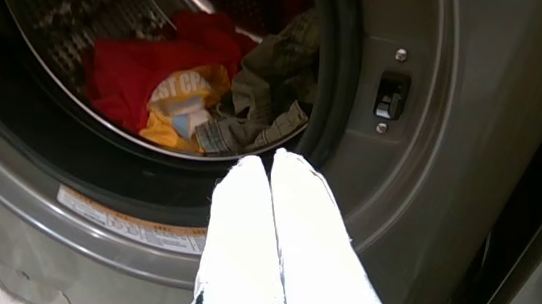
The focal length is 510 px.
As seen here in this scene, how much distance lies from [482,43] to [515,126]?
6.6 centimetres

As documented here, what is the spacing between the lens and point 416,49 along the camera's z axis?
336 mm

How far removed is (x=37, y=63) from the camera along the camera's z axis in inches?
22.91

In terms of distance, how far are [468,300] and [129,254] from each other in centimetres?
34.8

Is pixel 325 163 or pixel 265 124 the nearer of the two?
pixel 325 163

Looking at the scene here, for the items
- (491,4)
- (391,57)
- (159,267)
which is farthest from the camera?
(159,267)

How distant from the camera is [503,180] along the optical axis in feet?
1.175

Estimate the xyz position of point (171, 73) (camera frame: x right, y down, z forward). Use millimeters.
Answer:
(-135, -105, 697)

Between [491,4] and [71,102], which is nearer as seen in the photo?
[491,4]

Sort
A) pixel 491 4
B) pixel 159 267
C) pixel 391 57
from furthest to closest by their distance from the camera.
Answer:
pixel 159 267 → pixel 391 57 → pixel 491 4

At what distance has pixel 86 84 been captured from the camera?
654 mm

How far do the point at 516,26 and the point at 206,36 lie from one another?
1.942 feet

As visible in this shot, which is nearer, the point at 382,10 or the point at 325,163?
the point at 382,10

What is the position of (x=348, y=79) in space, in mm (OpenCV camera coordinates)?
(53, -49, 369)

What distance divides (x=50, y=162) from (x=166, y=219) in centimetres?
14.9

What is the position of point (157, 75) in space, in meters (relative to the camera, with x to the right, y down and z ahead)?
(-0.154, -0.103, 0.695)

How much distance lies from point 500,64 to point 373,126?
0.107 m

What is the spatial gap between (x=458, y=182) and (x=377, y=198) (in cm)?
6.5

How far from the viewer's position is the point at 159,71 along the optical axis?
70.1 cm

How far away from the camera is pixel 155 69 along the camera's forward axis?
0.705 meters

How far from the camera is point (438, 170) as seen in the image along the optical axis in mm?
352

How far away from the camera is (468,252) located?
410 millimetres

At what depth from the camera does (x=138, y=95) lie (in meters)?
0.670
